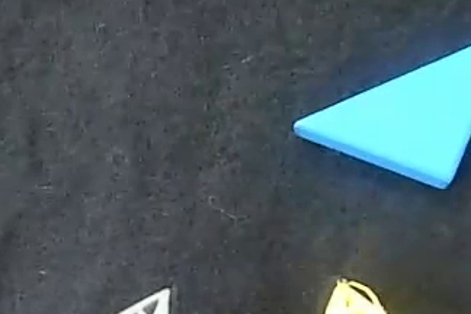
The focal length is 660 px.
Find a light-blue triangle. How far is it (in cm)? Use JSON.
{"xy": [410, 117], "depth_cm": 13.6}
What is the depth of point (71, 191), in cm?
15.6
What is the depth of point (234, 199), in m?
0.147
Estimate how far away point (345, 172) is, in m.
0.143
